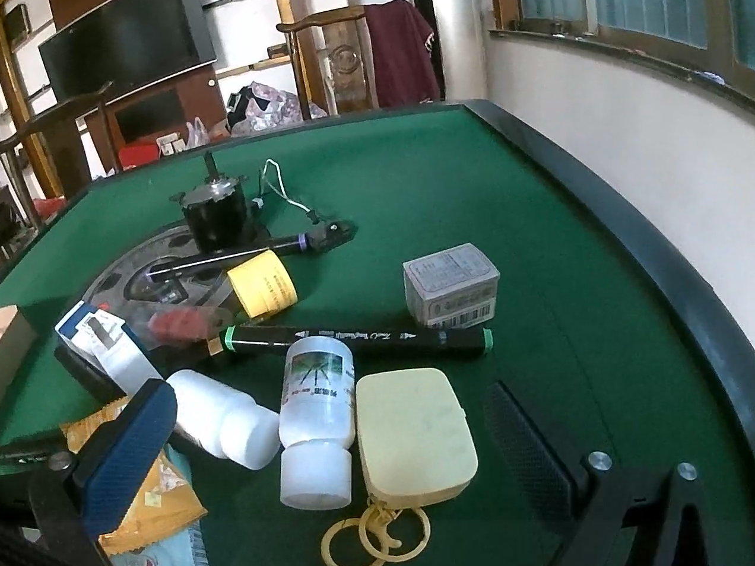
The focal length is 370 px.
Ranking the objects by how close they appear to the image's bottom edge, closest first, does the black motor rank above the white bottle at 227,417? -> no
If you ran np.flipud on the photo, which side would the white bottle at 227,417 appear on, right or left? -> left
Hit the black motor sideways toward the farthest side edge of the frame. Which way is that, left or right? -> right
